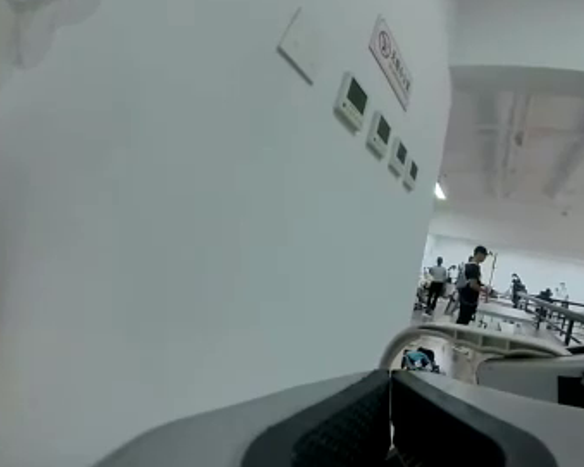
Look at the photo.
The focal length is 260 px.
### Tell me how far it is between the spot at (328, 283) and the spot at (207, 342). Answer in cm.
25.9 centimetres.

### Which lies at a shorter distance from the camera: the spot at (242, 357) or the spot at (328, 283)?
The spot at (242, 357).

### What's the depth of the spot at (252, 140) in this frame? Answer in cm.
33.8 centimetres.

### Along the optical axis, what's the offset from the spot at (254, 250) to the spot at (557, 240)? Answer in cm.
245.9 centimetres.

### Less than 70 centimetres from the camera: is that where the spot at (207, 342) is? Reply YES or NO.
YES.

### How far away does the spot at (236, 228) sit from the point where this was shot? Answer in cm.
34.3 centimetres.

